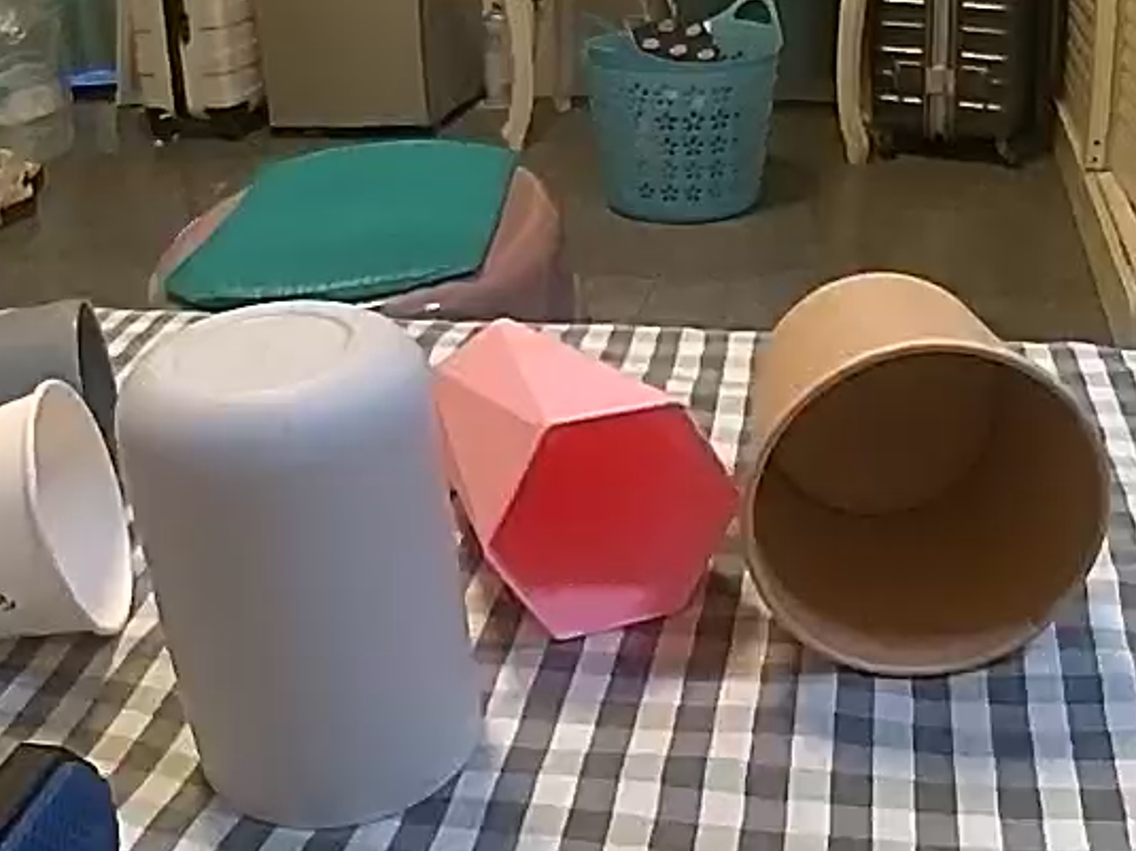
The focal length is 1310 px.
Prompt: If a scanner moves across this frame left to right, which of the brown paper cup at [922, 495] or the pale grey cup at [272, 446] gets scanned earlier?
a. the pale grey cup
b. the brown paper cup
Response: a.

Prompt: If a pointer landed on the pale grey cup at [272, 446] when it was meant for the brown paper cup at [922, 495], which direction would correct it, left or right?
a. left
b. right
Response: b.

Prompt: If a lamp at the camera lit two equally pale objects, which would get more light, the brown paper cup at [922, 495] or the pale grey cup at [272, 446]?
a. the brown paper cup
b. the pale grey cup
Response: b.

